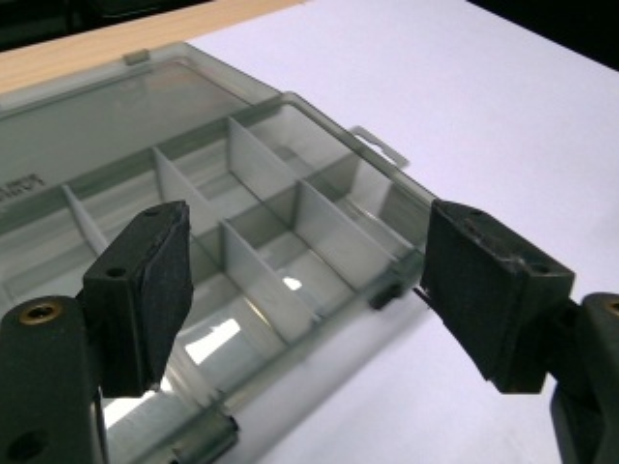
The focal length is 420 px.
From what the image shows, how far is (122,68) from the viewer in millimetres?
311

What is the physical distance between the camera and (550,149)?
1.097 feet

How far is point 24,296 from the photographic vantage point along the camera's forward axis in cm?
19.4

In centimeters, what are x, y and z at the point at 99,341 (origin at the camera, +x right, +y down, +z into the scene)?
(-3.7, 1.9, 7.0)

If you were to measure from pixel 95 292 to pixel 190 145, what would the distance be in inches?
7.05

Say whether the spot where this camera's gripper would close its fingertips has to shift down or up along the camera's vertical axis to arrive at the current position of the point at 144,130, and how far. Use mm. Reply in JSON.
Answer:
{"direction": "up", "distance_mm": 70}

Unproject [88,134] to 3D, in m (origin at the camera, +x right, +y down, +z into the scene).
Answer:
(-0.143, -0.063, 0.262)

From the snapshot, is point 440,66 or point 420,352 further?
point 440,66

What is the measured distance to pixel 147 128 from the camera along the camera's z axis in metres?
0.274

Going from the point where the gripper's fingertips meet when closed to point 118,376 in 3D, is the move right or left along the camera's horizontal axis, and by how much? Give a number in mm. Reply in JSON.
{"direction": "left", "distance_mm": 37}

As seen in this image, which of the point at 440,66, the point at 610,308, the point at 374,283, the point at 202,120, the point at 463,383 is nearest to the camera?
the point at 610,308

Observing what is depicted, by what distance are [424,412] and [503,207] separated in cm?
15.4

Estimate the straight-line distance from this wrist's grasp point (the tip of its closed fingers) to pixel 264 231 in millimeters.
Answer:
116

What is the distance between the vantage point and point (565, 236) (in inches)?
10.87

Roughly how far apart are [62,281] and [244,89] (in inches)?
6.86

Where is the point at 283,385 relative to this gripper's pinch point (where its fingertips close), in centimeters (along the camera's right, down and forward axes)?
(-1.5, 6.7, 7.7)

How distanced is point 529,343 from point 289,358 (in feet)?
0.321

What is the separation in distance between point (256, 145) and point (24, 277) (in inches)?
5.39

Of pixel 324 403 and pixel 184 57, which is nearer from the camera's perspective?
pixel 324 403

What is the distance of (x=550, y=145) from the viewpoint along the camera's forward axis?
1.110 ft

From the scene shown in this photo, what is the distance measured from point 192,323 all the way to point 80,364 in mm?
145

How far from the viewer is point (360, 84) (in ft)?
1.154

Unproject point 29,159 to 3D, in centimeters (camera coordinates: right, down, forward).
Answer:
(-16.7, -4.3, 23.8)

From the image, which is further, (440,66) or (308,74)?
(440,66)

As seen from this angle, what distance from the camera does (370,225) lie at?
10.07 inches

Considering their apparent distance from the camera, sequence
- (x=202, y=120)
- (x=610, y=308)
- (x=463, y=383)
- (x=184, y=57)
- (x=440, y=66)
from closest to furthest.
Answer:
(x=610, y=308), (x=463, y=383), (x=202, y=120), (x=184, y=57), (x=440, y=66)

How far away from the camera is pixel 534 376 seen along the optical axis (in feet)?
0.260
